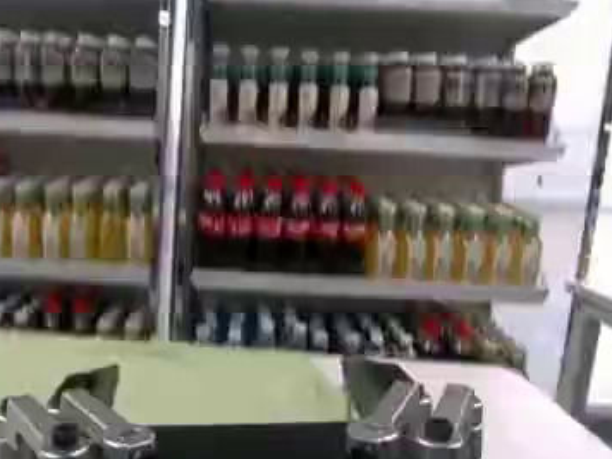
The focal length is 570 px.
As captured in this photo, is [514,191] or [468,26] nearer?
[468,26]

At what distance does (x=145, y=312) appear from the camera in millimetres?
1496

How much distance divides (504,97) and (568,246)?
0.782 metres

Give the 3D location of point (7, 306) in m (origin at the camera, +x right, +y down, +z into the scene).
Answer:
(-0.802, 0.207, 1.427)

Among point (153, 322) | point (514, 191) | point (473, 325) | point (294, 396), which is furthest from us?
point (514, 191)

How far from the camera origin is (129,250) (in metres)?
1.380

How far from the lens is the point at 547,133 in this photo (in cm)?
152.3

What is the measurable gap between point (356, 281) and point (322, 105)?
1.456 ft

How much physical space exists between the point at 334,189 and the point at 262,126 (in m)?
0.240

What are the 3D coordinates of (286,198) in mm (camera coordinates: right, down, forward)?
(-54, -77, 1450)

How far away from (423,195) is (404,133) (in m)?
0.381

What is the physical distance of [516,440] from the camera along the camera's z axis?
0.560 meters

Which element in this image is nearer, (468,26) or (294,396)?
(294,396)

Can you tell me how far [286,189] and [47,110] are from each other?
2.094 ft

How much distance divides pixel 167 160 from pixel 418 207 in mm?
636

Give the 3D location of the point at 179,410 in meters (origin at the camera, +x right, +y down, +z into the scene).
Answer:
(-0.123, 0.176, 0.536)

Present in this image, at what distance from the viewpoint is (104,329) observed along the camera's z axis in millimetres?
1380

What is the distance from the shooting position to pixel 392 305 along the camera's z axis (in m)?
1.692

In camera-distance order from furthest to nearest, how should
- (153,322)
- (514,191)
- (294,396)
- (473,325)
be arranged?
(514,191) → (473,325) → (153,322) → (294,396)

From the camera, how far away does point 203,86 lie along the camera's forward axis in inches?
54.79

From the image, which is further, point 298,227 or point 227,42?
point 227,42

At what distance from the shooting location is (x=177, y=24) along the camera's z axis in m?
1.264

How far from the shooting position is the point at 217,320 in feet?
5.045
